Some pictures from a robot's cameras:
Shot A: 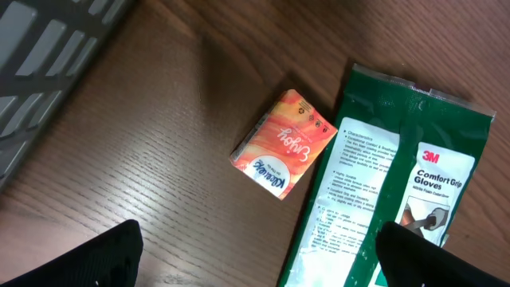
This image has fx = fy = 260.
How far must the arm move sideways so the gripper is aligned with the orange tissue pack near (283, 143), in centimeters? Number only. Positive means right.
2.2
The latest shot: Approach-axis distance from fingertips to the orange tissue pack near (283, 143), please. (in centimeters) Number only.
11.1
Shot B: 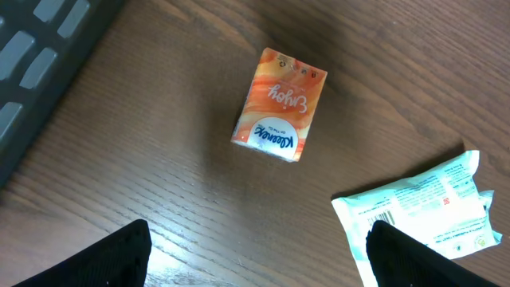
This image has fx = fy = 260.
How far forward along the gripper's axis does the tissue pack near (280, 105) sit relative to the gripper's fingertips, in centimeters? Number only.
11.4
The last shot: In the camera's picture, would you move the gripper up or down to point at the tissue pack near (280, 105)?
up
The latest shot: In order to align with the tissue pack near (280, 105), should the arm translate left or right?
right
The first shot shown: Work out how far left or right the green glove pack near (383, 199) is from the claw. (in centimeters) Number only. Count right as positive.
10.9
